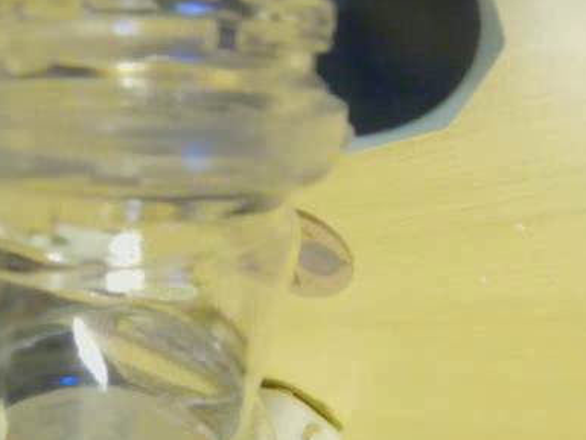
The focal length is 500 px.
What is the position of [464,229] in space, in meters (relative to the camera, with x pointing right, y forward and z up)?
(0.098, 0.270, -0.001)

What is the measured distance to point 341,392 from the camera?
1.657ft

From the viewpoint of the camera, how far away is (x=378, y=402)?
488 millimetres

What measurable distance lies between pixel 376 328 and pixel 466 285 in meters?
0.105

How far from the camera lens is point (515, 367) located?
34.0 cm

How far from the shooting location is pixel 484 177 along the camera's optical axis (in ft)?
0.785

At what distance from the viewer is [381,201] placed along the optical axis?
0.925ft

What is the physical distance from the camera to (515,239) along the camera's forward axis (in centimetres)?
25.7

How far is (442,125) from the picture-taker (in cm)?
10.5

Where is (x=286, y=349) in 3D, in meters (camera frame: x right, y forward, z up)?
(-0.002, 0.476, -0.142)

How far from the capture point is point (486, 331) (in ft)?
1.069

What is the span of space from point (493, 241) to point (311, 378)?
315 millimetres

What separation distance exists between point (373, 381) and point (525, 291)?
22.4 centimetres

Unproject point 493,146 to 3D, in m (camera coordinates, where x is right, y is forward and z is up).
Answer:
(0.099, 0.223, 0.043)

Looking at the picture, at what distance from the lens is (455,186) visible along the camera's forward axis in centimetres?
25.1
